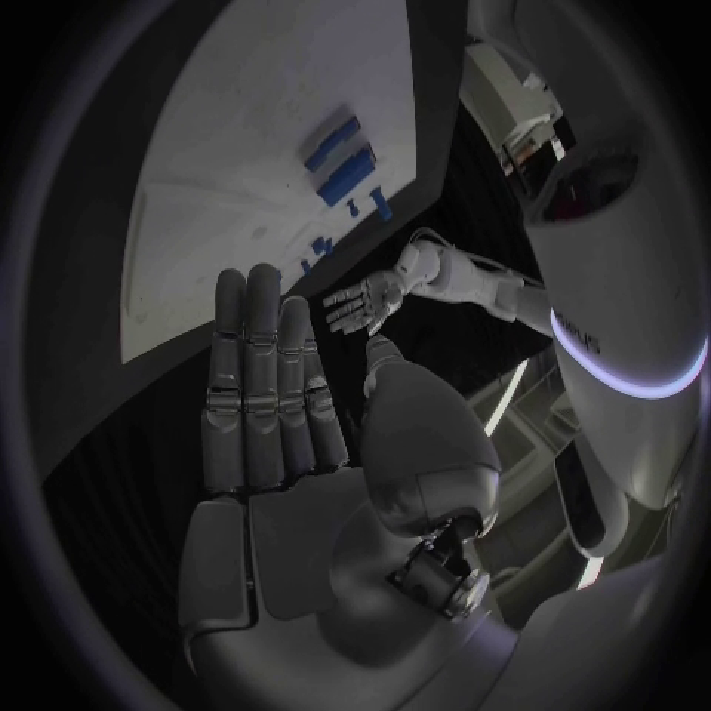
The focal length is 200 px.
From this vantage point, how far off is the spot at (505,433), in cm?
217.3 cm
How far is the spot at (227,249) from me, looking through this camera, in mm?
172 mm
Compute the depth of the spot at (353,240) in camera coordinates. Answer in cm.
49.0 cm
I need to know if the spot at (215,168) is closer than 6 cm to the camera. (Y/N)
N
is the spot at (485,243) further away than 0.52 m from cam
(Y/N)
Y
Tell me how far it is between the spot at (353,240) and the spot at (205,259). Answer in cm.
40.1 cm
